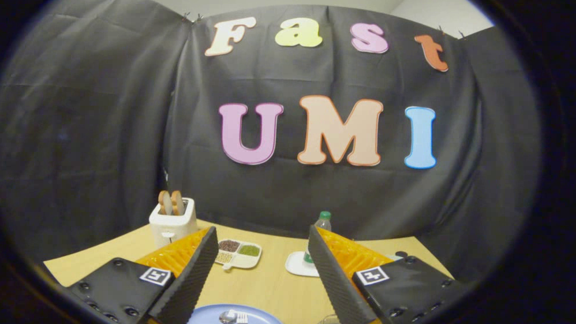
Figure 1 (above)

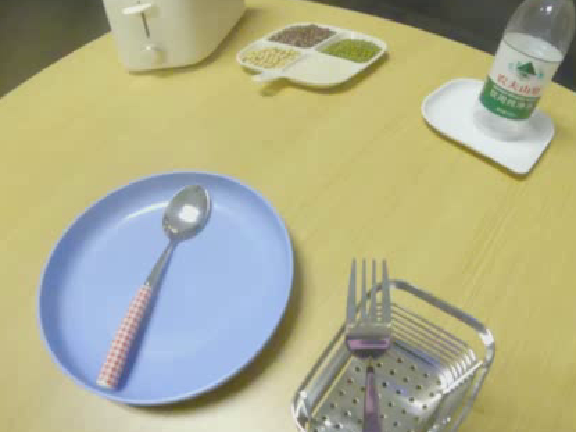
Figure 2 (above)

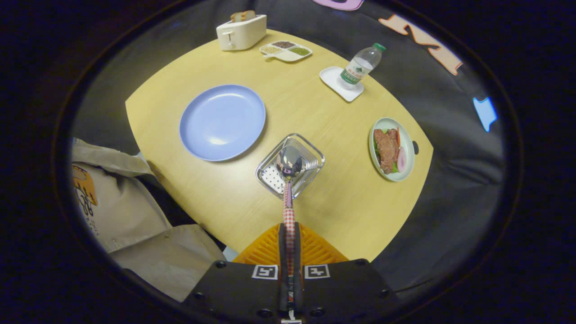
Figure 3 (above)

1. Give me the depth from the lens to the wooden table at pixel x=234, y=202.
about 308 mm
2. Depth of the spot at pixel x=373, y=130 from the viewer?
about 334 mm
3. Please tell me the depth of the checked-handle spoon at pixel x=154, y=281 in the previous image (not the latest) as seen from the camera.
about 352 mm
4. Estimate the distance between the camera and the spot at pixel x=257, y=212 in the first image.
about 818 mm
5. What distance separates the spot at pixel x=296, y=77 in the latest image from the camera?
about 356 mm
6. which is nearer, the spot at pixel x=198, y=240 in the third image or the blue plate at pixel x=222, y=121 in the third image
the spot at pixel x=198, y=240 in the third image
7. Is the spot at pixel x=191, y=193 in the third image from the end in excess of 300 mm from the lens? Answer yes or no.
yes
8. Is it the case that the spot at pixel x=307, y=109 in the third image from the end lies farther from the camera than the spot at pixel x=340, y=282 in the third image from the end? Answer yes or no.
yes
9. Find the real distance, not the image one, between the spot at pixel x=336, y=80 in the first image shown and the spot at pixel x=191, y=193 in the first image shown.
about 929 mm
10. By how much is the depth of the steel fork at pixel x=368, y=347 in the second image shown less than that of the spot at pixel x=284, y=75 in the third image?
152 mm
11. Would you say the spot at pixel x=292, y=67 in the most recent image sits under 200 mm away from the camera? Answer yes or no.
no
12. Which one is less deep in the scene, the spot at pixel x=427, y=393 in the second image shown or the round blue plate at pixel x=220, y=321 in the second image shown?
the spot at pixel x=427, y=393 in the second image shown
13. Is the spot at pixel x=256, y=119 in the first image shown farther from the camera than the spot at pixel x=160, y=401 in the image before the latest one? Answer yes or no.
yes
